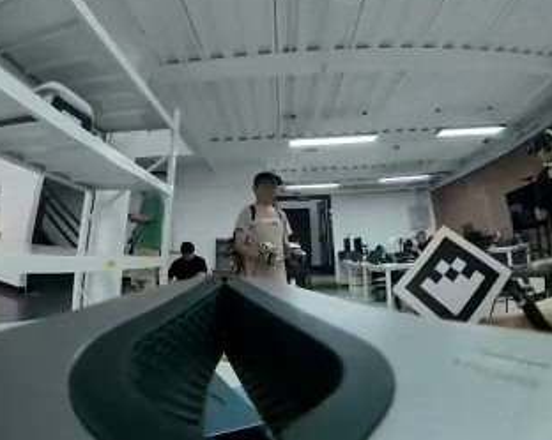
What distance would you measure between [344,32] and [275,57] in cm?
65.7

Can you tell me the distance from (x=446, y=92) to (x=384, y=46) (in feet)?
4.659

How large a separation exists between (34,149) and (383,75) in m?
3.090

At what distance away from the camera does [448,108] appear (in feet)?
11.083

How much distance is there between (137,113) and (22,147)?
27.12 inches

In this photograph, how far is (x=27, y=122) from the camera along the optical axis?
54.4cm

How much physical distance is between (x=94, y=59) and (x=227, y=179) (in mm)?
3925

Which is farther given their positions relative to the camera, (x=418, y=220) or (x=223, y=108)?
(x=418, y=220)

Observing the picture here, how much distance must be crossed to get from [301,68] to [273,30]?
43.1 cm

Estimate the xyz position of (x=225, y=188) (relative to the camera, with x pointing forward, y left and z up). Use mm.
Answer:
(4696, 889, 554)

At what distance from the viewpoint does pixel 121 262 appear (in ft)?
3.199

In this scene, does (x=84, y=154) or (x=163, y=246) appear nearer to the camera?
(x=84, y=154)

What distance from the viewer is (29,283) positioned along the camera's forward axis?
2495 mm

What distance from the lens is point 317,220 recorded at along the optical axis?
575.1cm

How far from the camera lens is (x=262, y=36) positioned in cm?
191.7

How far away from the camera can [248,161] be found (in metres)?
4.822

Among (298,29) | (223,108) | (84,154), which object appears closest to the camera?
(84,154)

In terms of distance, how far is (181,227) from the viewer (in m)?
4.559

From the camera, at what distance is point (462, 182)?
5.265 m

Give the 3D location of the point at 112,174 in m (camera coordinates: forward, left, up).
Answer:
(1.060, 0.743, 0.184)

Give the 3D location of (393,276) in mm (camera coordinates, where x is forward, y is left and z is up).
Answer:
(5092, -2190, -1099)

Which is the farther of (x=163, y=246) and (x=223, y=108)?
(x=223, y=108)

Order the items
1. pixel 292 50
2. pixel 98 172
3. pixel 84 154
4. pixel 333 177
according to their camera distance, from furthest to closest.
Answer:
1. pixel 333 177
2. pixel 292 50
3. pixel 98 172
4. pixel 84 154
